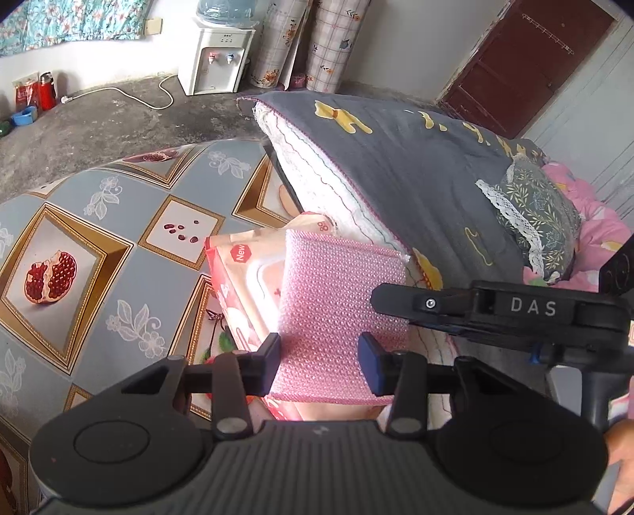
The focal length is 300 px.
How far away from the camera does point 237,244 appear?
219 millimetres

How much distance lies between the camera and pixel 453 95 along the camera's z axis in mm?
2114

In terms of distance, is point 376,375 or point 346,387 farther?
point 346,387

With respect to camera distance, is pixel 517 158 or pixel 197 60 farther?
pixel 197 60

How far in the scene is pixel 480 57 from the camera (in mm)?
1747

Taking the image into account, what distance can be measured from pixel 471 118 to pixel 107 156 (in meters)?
2.60

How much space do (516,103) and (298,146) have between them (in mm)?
2471

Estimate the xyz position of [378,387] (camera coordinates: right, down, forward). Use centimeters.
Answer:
(2.1, 4.2, 9.7)

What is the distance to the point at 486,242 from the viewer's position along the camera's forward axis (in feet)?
1.27

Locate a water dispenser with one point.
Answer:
[214, 60]

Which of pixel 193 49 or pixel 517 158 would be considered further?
pixel 193 49

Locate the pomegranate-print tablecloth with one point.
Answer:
(119, 238)

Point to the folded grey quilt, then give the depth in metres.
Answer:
(416, 166), 0.373 metres

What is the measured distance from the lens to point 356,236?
0.807 feet

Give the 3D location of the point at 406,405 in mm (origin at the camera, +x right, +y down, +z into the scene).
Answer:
(22, 34, 67)

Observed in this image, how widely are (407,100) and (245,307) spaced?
7.761ft

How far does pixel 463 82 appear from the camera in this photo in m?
1.98

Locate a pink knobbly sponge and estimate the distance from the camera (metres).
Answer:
(337, 285), 0.164 metres

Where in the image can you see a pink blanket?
(598,230)

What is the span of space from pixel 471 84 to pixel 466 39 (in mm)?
431

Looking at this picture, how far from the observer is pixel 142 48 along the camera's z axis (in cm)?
91.3

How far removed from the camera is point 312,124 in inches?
11.94

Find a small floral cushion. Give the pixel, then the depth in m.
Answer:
(539, 214), 0.409 m
